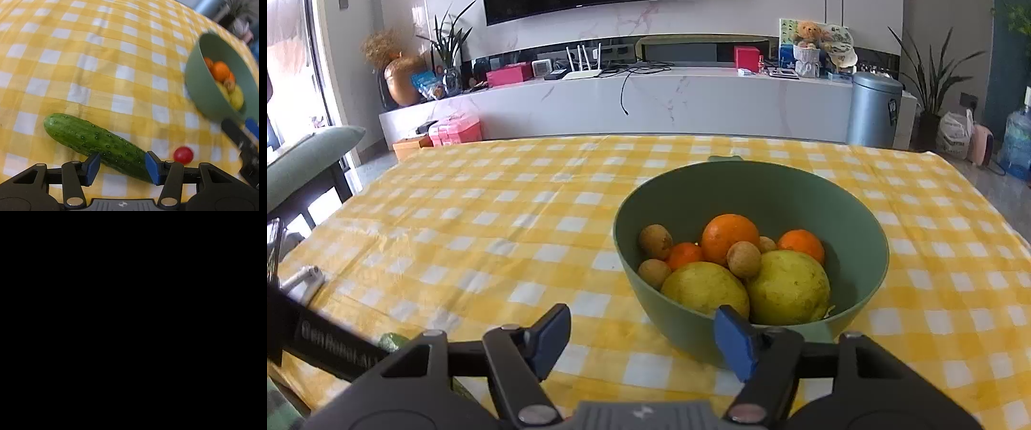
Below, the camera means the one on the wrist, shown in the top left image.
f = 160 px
- nearer item, the checked tablecloth at [79, 48] vs the spot at [135, 177]: spot at [135, 177]
- camera-to-spot at [45, 17] distance (inches): 9.8
- the spot at [213, 144] range from camera (inches): 10.4
- depth to the spot at [46, 1] (inches): 10.6
- the spot at [15, 34] camera depth (inches): 8.3
- the spot at [11, 170]-to-spot at [6, 27] depth gap (inches): 2.7
